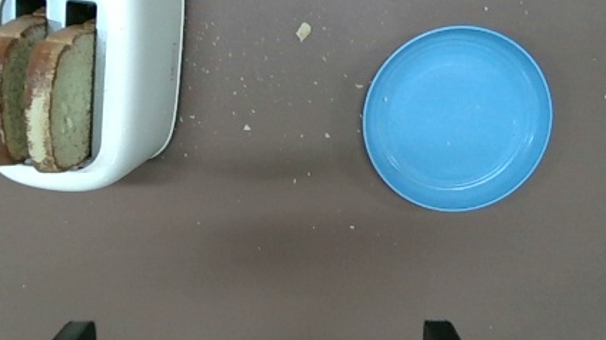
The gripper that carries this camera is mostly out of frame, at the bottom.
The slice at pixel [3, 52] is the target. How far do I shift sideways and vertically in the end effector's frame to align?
You'd move 7.7 in left and 3.6 in up.
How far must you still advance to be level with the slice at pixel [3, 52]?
Something like 9.0 in.
